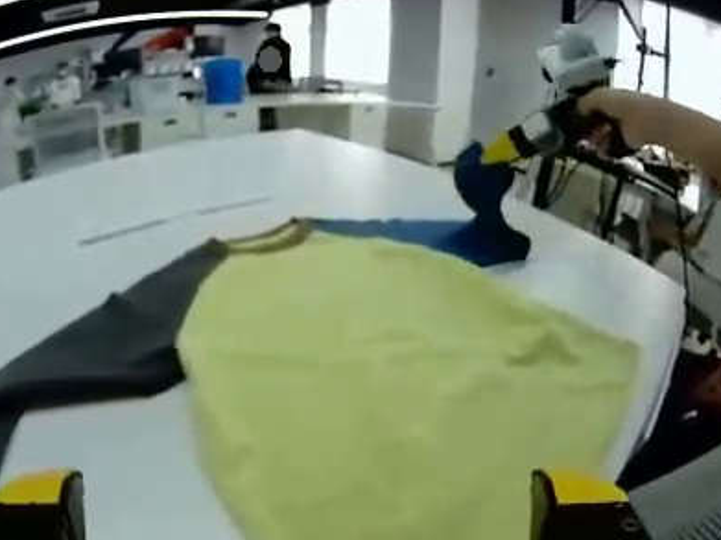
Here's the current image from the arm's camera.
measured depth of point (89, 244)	42.2 cm.
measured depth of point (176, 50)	516.0 cm.
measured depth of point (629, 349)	32.8 cm.
